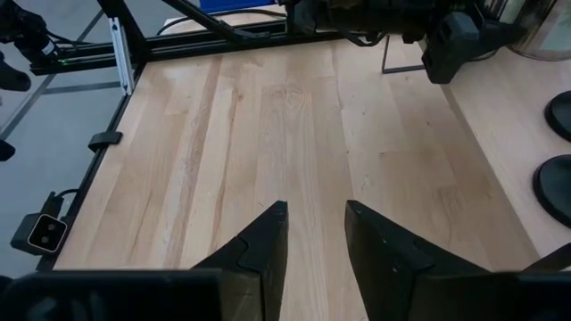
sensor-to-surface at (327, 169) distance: 17.0 inches
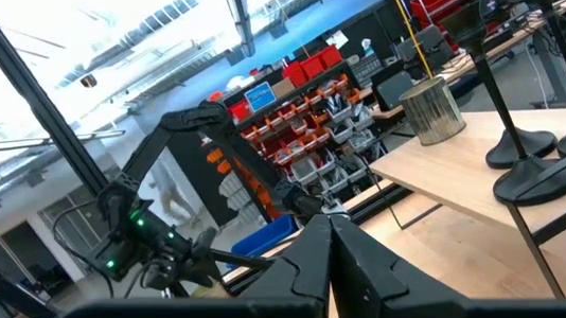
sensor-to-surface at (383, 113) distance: 92.1 inches
